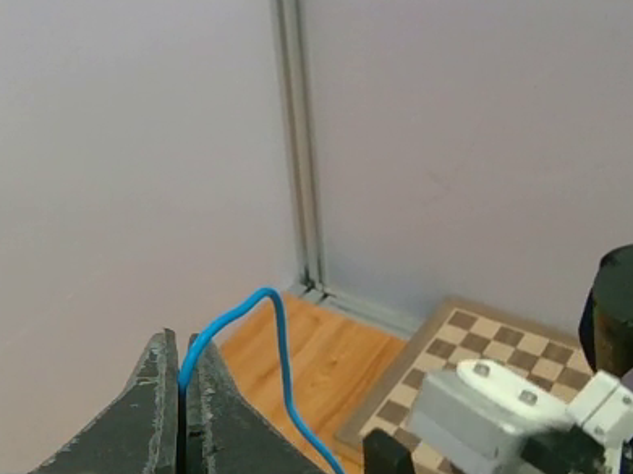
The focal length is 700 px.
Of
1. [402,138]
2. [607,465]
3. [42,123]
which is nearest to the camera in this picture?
[607,465]

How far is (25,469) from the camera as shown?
2.342ft

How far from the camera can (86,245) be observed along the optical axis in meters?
0.711

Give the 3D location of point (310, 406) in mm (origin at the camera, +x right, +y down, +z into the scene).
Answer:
(-10, 213, 880)

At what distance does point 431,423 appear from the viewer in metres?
0.266

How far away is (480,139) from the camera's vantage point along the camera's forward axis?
2.791 feet

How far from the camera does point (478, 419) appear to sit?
250mm

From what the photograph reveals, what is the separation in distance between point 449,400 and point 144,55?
0.561m

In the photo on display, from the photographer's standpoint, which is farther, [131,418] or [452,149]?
[452,149]

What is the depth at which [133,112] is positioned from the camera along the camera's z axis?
72.1 centimetres

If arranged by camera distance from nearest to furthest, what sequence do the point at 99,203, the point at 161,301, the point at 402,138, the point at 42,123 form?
the point at 42,123, the point at 99,203, the point at 161,301, the point at 402,138

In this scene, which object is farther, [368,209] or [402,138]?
[368,209]

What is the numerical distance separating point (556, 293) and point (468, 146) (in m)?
0.212

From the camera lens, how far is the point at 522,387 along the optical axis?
0.269 m

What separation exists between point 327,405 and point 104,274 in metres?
0.327

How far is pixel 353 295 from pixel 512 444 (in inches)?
33.98

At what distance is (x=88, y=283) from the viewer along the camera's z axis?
72.9 centimetres

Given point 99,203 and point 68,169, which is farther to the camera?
point 99,203

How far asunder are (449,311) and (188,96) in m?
0.451

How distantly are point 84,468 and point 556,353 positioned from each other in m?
0.893

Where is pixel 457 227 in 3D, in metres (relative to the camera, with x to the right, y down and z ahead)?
(0.172, -0.011, 0.934)

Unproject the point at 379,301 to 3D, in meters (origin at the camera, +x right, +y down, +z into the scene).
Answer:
(0.090, 0.098, 1.085)

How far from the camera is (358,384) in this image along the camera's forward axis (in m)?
0.908
